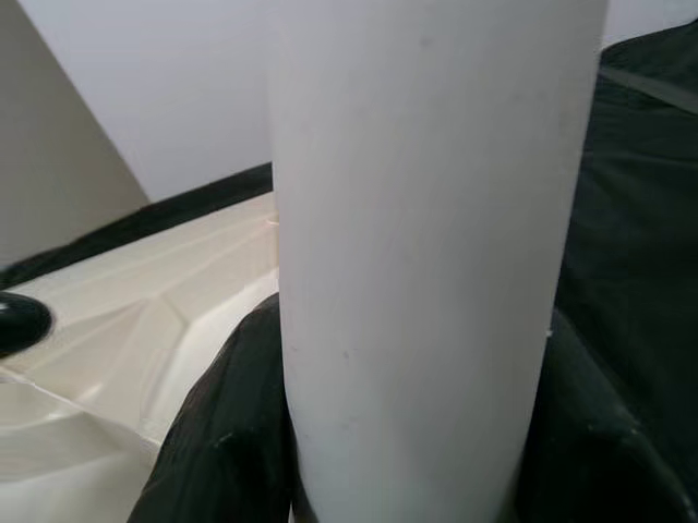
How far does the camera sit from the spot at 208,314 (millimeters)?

I'd estimate 316 mm.

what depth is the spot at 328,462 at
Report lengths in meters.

The camera is 0.059 m from the spot at 328,462.

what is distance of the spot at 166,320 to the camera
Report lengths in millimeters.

The spot at 166,320 sits about 321 mm away.

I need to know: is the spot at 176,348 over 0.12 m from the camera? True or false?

true

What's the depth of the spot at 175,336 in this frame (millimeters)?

303 mm or so.

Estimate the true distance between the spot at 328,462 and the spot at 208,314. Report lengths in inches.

Roughly 10.8 in.

